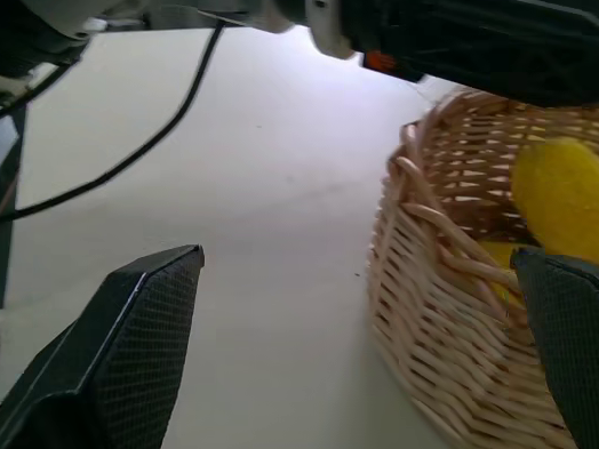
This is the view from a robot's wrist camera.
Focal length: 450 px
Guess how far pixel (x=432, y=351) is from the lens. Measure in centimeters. Roughly 18.6 centimeters from the viewpoint.
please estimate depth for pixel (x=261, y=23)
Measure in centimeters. About 17.9 centimeters.
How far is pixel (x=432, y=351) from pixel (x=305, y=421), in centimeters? That's roughly 6.6 centimeters.
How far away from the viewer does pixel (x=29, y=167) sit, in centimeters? 34.8 centimeters, roughly.
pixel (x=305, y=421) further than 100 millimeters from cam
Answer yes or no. yes
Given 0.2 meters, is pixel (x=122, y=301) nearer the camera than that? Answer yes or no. yes
